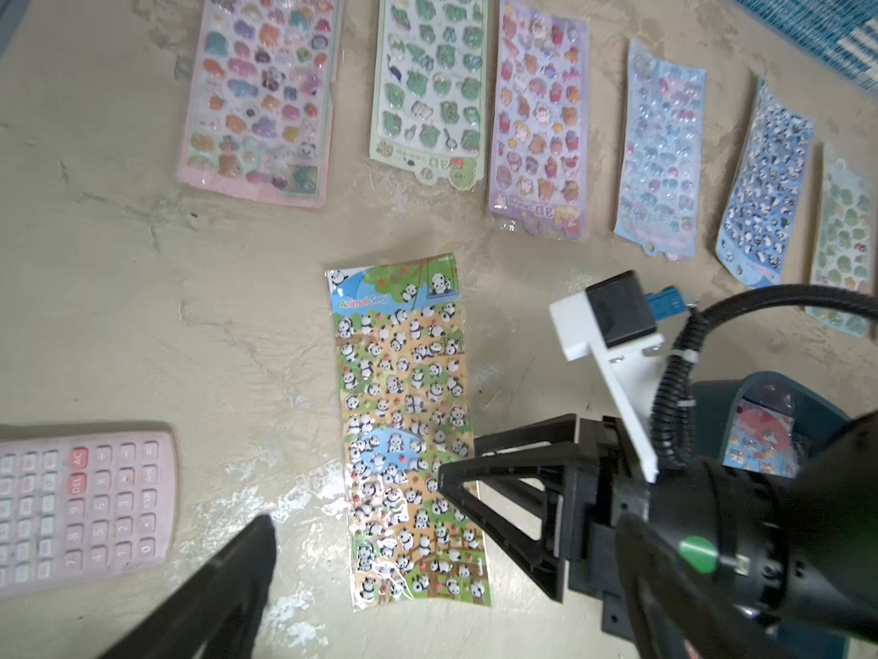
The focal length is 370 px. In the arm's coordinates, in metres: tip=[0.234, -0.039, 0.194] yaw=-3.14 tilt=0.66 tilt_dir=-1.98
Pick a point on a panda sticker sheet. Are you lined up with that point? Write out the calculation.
Panda sticker sheet: pixel (409, 434)
Spot straight below the gripper: (373, 428)
Gap right in the picture ≈ 0.026 m
Gap up in the picture ≈ -0.005 m
Picture right, in the arm's axes = (cos(yaw), sin(yaw)) = (cos(-3.14), sin(-3.14)) = (-1.000, -0.002)
Picture up, in the arm's axes = (-sin(yaw), cos(yaw)) = (0.002, -1.000)
Move = gap right × picture right + gap up × picture up = 0.026 × (-1.000, -0.002) + (-0.005) × (0.002, -1.000) = (-0.026, 0.005) m
Goal = tip + move = (0.234, -0.039) + (-0.026, 0.005) = (0.208, -0.034) m
Distance to move = √((-0.026)² + 0.005²) = 0.026 m
Lined up (within 0.02 m)? 0.026 ≥ 0.02, so no
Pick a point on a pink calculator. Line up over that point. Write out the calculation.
Pink calculator: pixel (52, 513)
Spot straight below the gripper: (373, 428)
Gap right in the picture ≈ -0.177 m
Gap up in the picture ≈ -0.035 m
Picture right, in the arm's axes = (cos(yaw), sin(yaw)) = (cos(-3.14), sin(-3.14)) = (-1.000, -0.002)
Picture up, in the arm's axes = (-sin(yaw), cos(yaw)) = (0.002, -1.000)
Move = gap right × picture right + gap up × picture up = -0.177 × (-1.000, -0.002) + (-0.035) × (0.002, -1.000) = (0.177, 0.035) m
Goal = tip + move = (0.234, -0.039) + (0.177, 0.035) = (0.411, -0.004) m
Distance to move = √(0.177² + 0.035²) = 0.180 m
Lined up before the move (within 0.02 m)? 0.180 ≥ 0.02, so no
